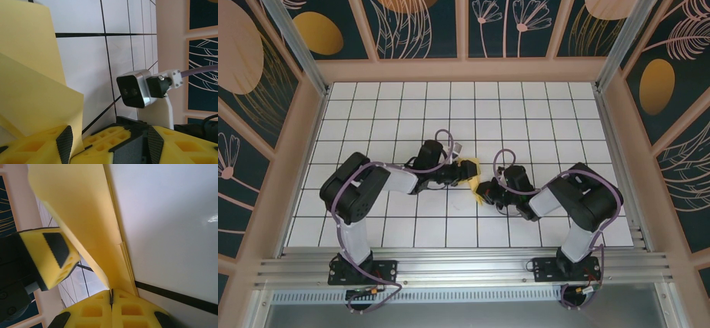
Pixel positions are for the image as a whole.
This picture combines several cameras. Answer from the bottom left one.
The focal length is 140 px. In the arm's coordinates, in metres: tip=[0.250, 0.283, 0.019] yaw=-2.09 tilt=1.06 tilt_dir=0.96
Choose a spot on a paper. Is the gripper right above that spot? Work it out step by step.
Paper: pixel (88, 215)
Spot straight below the gripper: (122, 292)
Error right in the image ≈ -0.013 m
Error up in the image ≈ 0.055 m
Image right, in the arm's axes = (cos(yaw), sin(yaw)) = (cos(-2.09), sin(-2.09)) = (-0.496, -0.868)
Image up, in the arm's axes = (-sin(yaw), cos(yaw)) = (0.868, -0.496)
Move = error right × image right + error up × image up = -0.013 × (-0.496, -0.868) + 0.055 × (0.868, -0.496) = (0.054, -0.016) m
Goal = tip + move = (0.250, 0.283) + (0.054, -0.016) = (0.304, 0.267) m
Distance to move = √(0.054² + (-0.016)²) = 0.056 m
Lined up (within 0.02 m)? 0.056 ≥ 0.02, so no
